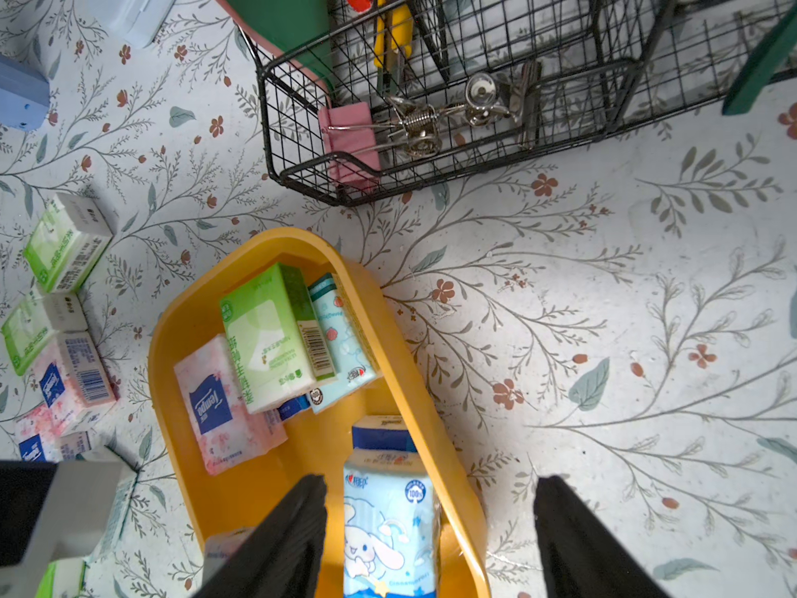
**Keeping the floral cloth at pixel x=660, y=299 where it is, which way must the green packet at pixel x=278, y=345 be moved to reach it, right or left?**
Right

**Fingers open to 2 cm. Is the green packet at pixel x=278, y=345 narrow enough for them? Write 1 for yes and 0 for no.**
0

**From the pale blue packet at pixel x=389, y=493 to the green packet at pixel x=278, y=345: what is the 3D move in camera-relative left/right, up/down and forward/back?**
7.0 cm left, then 7.1 cm up, then 2.2 cm forward

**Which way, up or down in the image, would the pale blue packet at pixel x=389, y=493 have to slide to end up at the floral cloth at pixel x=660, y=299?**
Up

